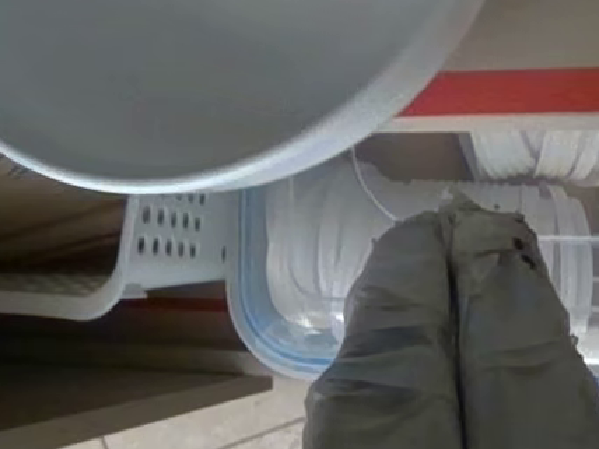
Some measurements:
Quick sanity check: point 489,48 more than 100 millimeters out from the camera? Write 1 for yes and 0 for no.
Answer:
1
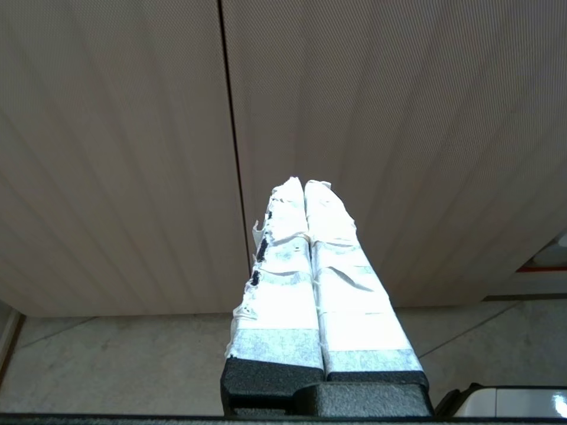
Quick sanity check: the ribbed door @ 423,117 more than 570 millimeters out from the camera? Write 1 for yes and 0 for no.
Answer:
0
